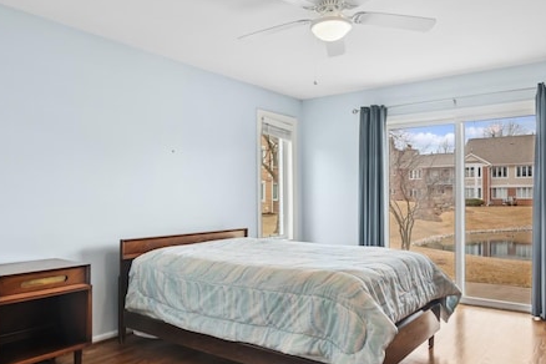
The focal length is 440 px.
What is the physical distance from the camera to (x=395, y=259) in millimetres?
3026

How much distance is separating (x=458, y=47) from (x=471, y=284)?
8.37 feet

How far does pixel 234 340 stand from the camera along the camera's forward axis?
281 cm

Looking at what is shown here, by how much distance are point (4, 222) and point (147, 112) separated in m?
1.53

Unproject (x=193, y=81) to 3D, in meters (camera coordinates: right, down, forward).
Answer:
(-0.80, -1.01, 4.53)

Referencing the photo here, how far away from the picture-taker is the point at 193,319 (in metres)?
3.04

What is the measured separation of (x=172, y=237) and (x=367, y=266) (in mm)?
1935

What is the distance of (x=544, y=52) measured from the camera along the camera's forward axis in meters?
4.04

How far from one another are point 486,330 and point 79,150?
378cm

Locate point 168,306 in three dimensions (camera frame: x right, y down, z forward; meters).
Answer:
(-0.77, 0.92, 3.23)

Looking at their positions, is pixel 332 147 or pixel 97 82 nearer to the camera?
pixel 97 82

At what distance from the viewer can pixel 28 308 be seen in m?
3.12

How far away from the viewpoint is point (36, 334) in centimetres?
314

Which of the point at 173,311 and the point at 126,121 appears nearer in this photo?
the point at 173,311

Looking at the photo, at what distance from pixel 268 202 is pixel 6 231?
3.10 metres

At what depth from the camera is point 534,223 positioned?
4229 mm

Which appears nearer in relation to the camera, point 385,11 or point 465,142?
point 385,11

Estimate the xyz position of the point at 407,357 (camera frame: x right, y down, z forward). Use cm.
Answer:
(96, 125, 307)

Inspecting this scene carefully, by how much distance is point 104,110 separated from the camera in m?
3.72

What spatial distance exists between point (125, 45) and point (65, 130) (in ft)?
3.15

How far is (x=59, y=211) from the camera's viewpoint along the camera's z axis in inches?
133

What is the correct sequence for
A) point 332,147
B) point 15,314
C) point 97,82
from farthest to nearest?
point 332,147 > point 97,82 > point 15,314

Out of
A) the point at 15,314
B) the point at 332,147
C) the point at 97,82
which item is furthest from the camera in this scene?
the point at 332,147
